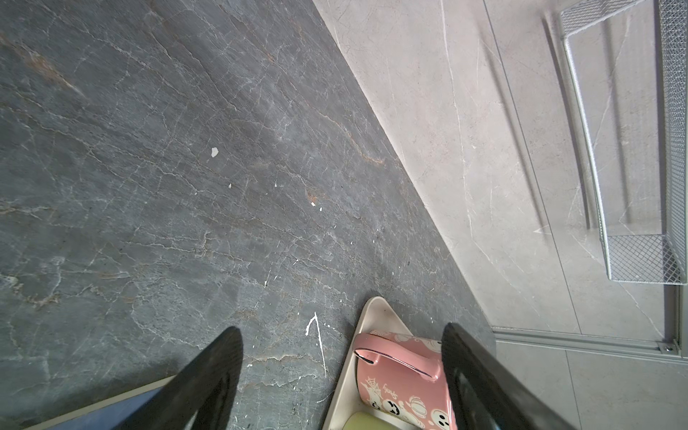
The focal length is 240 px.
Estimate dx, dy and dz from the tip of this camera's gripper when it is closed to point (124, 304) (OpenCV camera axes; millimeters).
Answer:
(-153, 14, 73)

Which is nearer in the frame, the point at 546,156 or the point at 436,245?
the point at 546,156

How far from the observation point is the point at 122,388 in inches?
6.25

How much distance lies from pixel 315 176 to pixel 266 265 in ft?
0.438

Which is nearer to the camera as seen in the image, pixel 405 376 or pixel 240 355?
pixel 240 355

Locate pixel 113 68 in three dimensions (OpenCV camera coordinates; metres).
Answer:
(-0.183, -0.102, 0.191)

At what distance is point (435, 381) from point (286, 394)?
0.154m

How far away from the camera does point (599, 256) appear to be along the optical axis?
548 millimetres

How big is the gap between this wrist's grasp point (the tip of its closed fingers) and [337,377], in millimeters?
246

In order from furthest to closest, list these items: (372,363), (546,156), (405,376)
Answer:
(546,156), (372,363), (405,376)

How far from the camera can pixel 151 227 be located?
7.43 inches

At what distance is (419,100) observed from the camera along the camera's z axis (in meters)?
0.485

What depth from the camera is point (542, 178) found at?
0.490 metres

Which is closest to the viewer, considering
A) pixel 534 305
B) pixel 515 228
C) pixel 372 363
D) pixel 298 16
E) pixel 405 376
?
pixel 405 376

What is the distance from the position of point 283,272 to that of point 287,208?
0.070 meters

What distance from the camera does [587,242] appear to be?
539 mm

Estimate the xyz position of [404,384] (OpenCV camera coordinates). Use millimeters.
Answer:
(68, 186, 268)

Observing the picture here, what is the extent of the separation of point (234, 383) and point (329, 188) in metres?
0.277

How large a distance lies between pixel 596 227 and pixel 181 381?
0.731 m

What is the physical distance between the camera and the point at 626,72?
352 mm

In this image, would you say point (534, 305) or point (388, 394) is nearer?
point (388, 394)

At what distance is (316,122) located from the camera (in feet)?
1.184

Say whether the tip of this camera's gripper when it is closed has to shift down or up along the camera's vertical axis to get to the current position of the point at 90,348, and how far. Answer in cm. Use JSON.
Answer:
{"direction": "down", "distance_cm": 3.5}

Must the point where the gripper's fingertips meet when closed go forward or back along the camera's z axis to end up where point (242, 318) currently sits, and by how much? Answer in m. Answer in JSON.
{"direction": "forward", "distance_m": 0.130}

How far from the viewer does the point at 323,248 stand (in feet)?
1.046

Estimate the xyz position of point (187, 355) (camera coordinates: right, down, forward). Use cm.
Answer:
(-12.2, 11.0, 18.8)

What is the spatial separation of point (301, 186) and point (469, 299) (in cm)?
63.4
